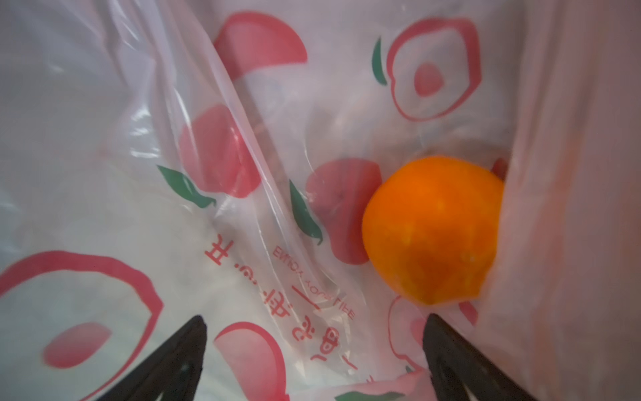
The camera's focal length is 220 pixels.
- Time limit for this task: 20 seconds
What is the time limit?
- The time limit is 20 seconds.
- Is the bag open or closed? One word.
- Open
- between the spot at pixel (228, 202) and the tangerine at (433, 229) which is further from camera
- The spot at pixel (228, 202).
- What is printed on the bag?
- Red fruit shapes, green leaves and red writing
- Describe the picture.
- A round orange fruit sits inside a pale plastic bag printed with red fruit shapes and green leaves, with two dark gripper tips at the bottom edge.
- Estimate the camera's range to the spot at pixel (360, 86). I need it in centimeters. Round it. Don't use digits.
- Twelve centimetres.
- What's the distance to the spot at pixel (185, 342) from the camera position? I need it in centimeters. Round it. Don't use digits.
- Eight centimetres.
